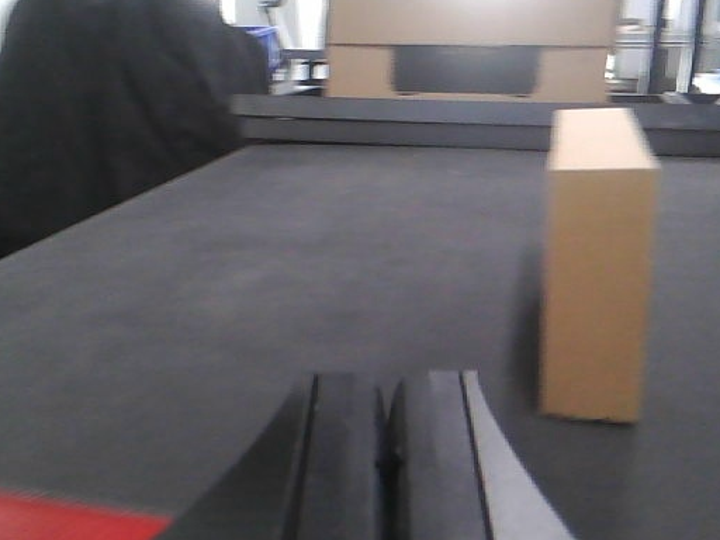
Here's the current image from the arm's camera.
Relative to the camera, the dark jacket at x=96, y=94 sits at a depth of 127.6 cm.
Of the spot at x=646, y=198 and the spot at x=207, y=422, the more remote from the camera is the spot at x=207, y=422.
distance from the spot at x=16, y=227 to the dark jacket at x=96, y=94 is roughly 28.3 cm
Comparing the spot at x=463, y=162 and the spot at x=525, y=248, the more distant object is the spot at x=463, y=162.
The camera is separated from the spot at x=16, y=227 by 129.8 cm.
